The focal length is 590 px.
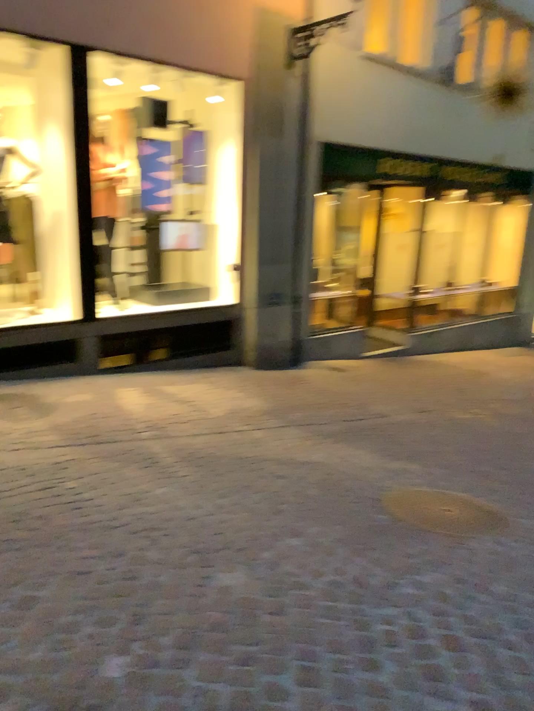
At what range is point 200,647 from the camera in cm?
192

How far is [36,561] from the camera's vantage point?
2363mm

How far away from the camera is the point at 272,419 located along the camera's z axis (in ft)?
16.2

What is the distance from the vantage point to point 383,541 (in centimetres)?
283

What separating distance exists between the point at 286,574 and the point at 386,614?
0.43 metres

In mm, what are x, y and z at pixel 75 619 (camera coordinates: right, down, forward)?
(-650, 926, 2008)

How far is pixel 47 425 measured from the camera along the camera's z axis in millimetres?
4145

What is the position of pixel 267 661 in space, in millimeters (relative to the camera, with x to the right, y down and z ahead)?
(4, 1001, 1882)

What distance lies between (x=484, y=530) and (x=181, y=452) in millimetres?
1890

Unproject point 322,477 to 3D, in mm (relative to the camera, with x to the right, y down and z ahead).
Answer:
(353, 810, 3668)

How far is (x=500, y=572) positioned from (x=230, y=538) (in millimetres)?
1208

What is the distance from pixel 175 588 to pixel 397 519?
1351 mm

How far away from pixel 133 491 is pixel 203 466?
59cm

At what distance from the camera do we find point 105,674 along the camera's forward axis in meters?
1.75

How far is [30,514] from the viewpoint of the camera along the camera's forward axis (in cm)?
276

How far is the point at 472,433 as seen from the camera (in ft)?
16.2

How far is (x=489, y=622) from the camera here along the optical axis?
2211mm
